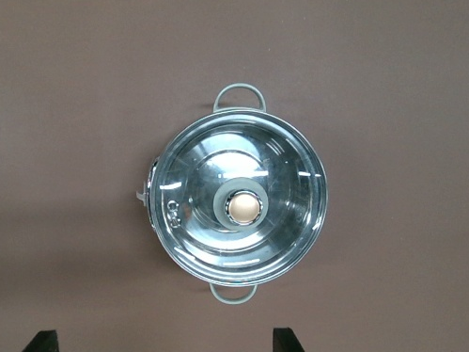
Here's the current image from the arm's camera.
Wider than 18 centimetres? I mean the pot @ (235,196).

Yes.

